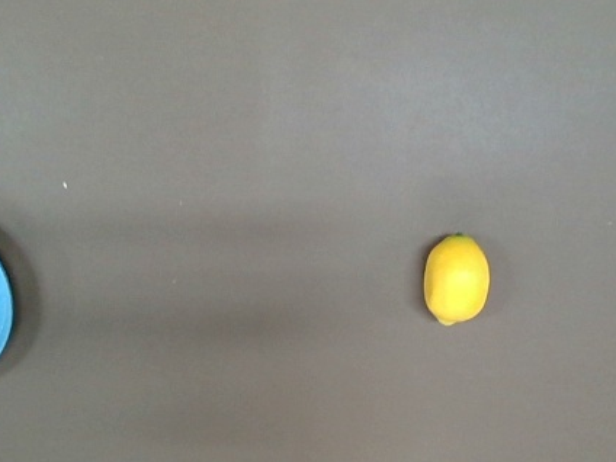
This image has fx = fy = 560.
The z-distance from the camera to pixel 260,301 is 596 millimetres.
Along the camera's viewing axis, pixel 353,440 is 612 millimetres out.
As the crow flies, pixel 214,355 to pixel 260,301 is 80 millimetres.
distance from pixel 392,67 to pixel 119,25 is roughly 263 millimetres
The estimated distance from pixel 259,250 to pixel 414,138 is 194 millimetres.
